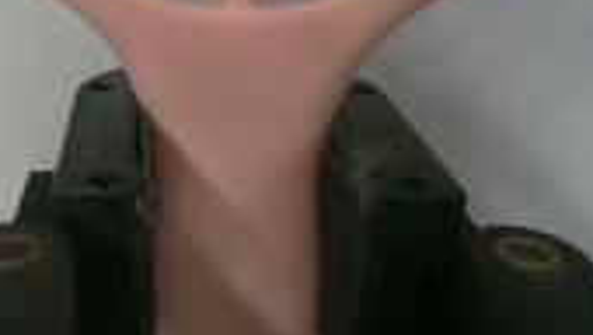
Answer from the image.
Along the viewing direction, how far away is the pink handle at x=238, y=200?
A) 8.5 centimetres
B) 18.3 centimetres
A) 8.5 centimetres
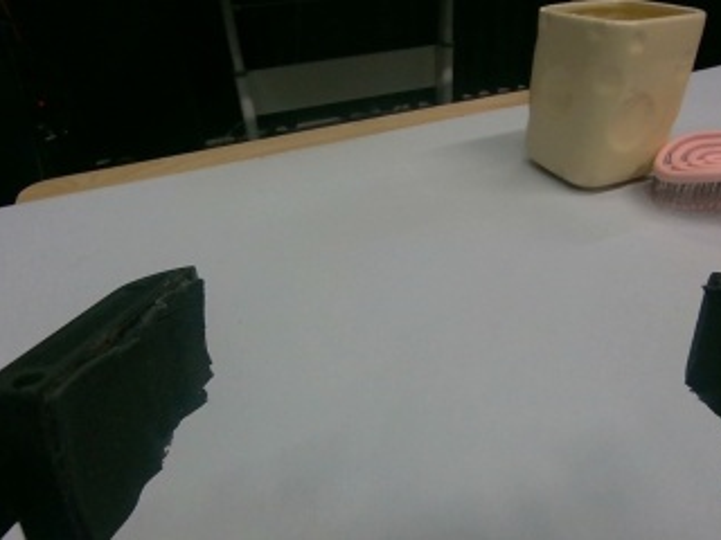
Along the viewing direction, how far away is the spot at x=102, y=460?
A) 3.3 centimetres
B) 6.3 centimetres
B) 6.3 centimetres
